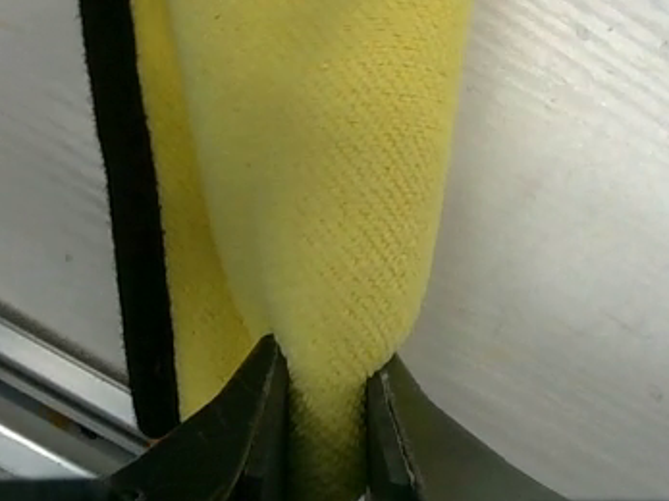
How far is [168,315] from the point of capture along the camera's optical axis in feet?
0.54

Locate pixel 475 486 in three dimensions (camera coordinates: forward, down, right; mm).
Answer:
(78, 25, 15)

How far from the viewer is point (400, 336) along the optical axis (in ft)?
0.42

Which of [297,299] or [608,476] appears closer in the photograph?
[297,299]

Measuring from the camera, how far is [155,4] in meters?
0.15

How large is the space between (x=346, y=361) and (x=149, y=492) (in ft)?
0.17

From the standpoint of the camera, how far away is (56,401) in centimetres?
17.8

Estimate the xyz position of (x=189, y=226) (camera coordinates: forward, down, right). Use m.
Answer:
(0.154, -0.005, -0.029)

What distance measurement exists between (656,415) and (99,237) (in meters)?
0.13

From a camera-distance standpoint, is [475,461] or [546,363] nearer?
[475,461]

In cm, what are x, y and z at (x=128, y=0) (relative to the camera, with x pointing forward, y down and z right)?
(16.0, -5.2, -4.3)

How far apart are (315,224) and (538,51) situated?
66 millimetres

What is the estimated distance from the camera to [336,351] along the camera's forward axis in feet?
0.40

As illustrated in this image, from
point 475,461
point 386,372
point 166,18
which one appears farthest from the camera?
point 166,18

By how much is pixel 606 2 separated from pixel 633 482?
10.4 centimetres

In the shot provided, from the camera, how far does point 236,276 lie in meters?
0.14

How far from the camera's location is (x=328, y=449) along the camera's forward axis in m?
0.12

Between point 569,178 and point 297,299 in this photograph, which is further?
point 569,178

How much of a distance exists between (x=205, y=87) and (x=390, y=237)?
4.4 cm

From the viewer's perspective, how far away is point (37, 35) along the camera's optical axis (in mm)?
164

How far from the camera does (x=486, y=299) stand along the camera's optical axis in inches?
6.46

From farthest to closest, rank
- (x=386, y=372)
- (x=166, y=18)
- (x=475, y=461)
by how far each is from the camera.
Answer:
(x=166, y=18)
(x=386, y=372)
(x=475, y=461)

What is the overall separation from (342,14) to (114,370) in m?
0.10
